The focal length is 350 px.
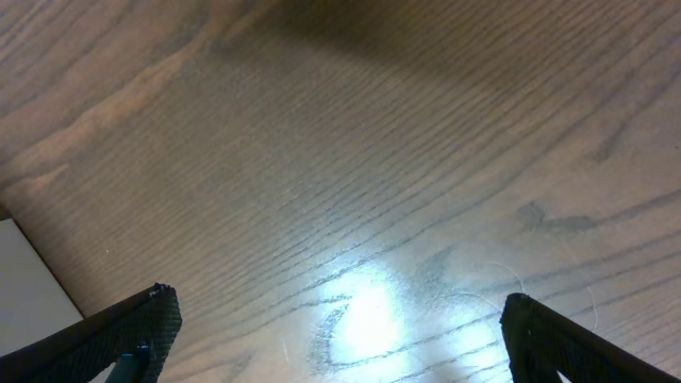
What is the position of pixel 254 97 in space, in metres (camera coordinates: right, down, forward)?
(-0.051, -0.057, 0.211)

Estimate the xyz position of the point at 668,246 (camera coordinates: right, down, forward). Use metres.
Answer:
(0.198, 0.034, 0.204)

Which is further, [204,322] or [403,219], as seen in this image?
[204,322]

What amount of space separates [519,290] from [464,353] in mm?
57

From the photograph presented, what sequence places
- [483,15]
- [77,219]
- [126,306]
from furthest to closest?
1. [77,219]
2. [483,15]
3. [126,306]

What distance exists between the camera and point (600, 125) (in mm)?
194

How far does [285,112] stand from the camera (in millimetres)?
211

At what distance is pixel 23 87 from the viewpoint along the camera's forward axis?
0.225 m

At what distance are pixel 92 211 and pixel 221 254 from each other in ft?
0.319

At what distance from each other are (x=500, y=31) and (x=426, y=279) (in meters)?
0.154

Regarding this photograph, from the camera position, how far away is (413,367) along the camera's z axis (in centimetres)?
23.9

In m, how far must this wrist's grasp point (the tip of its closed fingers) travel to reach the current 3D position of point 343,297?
0.143

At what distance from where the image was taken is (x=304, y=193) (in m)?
0.221

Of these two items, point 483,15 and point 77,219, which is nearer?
point 483,15

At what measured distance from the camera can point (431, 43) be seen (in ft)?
0.640

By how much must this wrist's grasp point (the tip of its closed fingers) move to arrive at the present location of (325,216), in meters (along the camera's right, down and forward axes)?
(-0.008, -0.018, 0.128)

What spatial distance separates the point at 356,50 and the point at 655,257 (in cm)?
21.8

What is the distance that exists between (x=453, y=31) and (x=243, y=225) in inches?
6.86

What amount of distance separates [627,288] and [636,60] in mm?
136

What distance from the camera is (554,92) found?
0.634 ft

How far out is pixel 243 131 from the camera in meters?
0.217

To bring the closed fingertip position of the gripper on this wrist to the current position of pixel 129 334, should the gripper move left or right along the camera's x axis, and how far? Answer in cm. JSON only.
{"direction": "left", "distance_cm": 4.6}

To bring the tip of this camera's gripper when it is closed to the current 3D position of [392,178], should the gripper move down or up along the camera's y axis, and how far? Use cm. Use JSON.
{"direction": "up", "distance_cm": 4.2}

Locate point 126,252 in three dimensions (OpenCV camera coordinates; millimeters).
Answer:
(-150, 44, 243)

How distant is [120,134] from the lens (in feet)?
0.739

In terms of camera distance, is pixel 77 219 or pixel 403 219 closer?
pixel 403 219

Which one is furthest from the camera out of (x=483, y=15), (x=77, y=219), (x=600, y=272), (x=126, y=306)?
(x=77, y=219)
